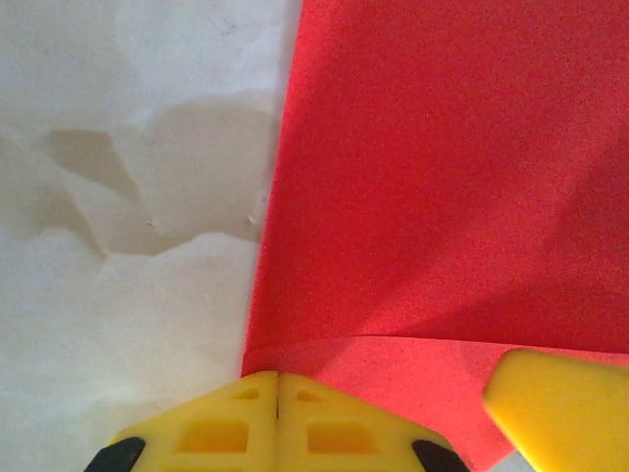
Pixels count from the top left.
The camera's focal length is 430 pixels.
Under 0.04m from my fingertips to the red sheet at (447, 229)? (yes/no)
no
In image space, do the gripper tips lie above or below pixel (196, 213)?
below
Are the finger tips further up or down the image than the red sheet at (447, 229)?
down
